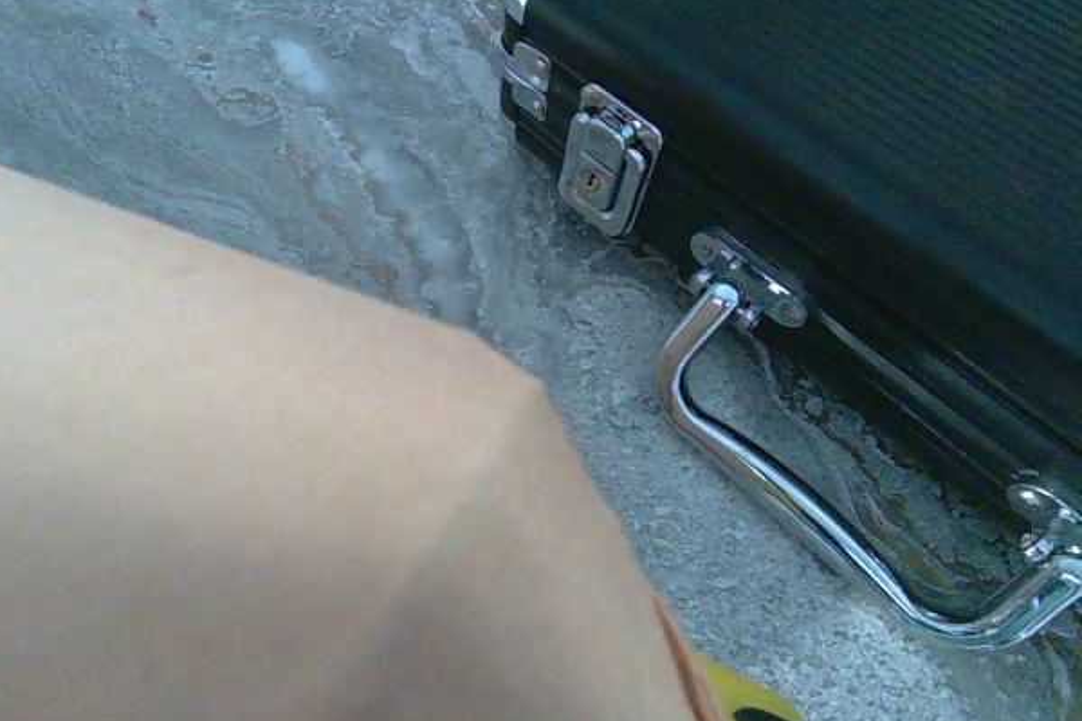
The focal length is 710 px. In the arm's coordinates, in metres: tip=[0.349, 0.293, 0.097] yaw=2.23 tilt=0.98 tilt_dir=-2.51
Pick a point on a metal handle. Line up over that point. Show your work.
Metal handle: at (1048, 586)
Going straight down, the gripper lands at: (503, 697)
Offset right in the picture ≈ 0.118 m
Offset up in the picture ≈ 0.017 m
Picture right, in the arm's axes = (cos(yaw), sin(yaw)) = (cos(2.23), sin(2.23)) = (-0.612, 0.790)
Picture up, in the arm's axes = (-sin(yaw), cos(yaw)) = (-0.790, -0.612)
Move = offset right · picture right + offset up · picture up = 0.118 · (-0.612, 0.790) + 0.017 · (-0.790, -0.612) = (-0.086, 0.083) m
Goal = tip + move = (0.349, 0.293) + (-0.086, 0.083) = (0.263, 0.376) m
Length of the move = √((-0.086)² + 0.083²) = 0.120 m
Lined up before moving (within 0.02 m)? 0.120 ≥ 0.02, so no
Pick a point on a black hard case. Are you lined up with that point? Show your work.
Black hard case: at (862, 96)
Going straight down, the gripper lands at: (503, 697)
Offset right in the picture ≈ 0.085 m
Offset up in the picture ≈ 0.119 m
Picture right, in the arm's axes = (cos(yaw), sin(yaw)) = (cos(2.23), sin(2.23)) = (-0.612, 0.790)
Picture up, in the arm's axes = (-sin(yaw), cos(yaw)) = (-0.790, -0.612)
Move = offset right · picture right + offset up · picture up = 0.085 · (-0.612, 0.790) + 0.119 · (-0.790, -0.612) = (-0.146, -0.006) m
Goal = tip + move = (0.349, 0.293) + (-0.146, -0.006) = (0.203, 0.287) m
Length of the move = √((-0.146)² + (-0.006)²) = 0.146 m
Lined up (within 0.02 m)? 0.146 ≥ 0.02, so no
